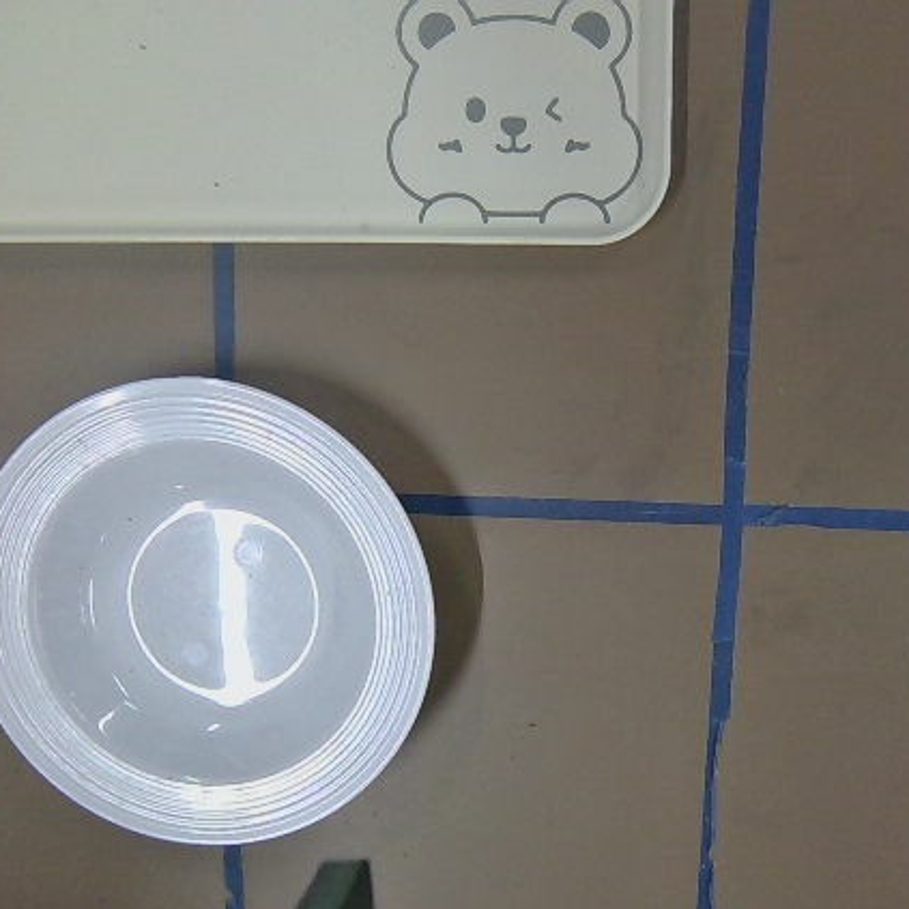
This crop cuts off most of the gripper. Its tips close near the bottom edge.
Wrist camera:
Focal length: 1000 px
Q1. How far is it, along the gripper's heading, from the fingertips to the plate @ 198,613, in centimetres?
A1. 32.9

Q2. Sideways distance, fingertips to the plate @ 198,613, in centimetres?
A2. 20.9 left

